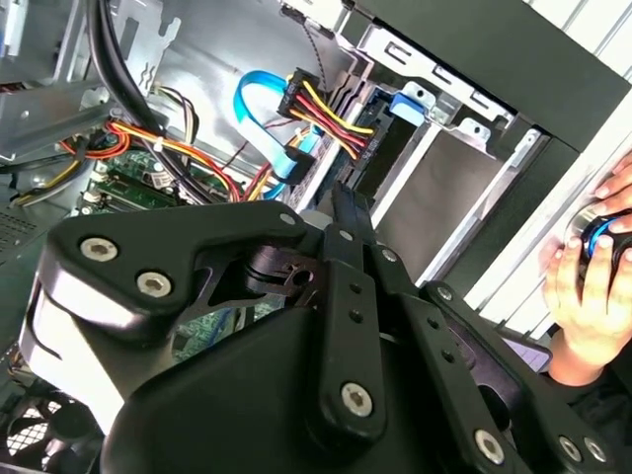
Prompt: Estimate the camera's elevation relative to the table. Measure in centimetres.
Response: 35.1

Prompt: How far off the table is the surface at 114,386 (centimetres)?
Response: 30.3

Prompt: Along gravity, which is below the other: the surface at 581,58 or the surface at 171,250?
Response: surface at 581,58

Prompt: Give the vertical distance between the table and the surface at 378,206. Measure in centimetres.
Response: 15.1

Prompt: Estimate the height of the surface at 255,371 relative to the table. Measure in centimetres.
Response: 29.8

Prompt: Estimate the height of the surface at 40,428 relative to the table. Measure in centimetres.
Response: 11.7

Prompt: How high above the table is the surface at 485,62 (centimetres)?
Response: 17.2

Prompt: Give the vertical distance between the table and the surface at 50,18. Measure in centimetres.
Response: 3.5

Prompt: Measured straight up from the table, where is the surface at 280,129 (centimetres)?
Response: 0.0

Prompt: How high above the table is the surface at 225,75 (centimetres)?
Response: 0.0

